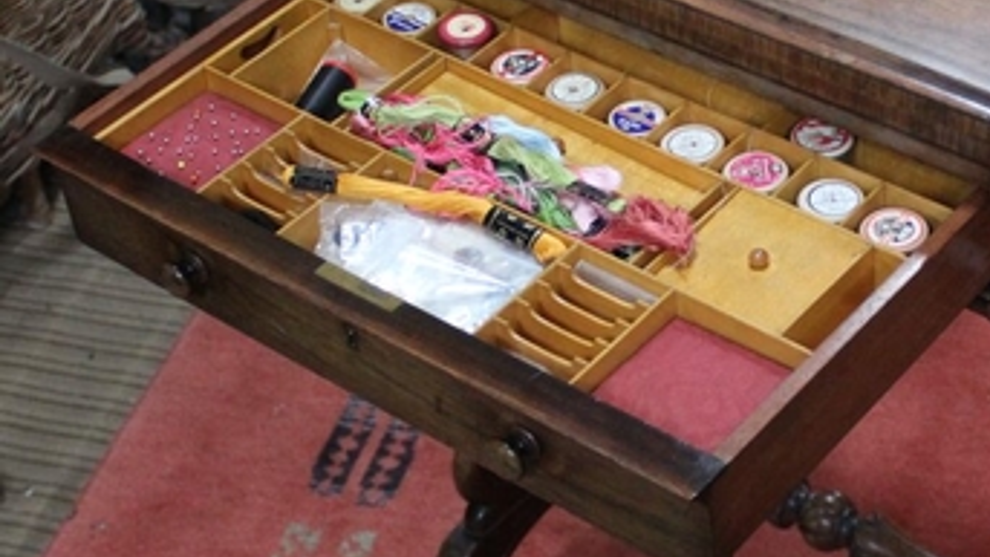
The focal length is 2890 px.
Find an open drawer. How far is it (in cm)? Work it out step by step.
Pixel: (572, 310)
Opposite edges: (79, 119), (910, 362)
Span in the image = sqrt((910 - 79)**2 + (362 - 119)**2) = 866 px
Real span ~ 41.3 cm
Depth = focal length * real span / span in the image = 2890 * 41.3 / 866 = 137.8 cm
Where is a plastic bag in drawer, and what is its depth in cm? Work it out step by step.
Pixel: (425, 258)
Opposite edges: (321, 226), (520, 290)
Span in the image = sqrt((520 - 321)**2 + (290 - 226)**2) = 209 px
Real span ~ 10.0 cm
Depth = focal length * real span / span in the image = 2890 * 10.0 / 209 = 138.3 cm
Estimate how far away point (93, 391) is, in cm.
211.4
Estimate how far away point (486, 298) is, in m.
1.365
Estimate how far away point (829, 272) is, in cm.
135.9
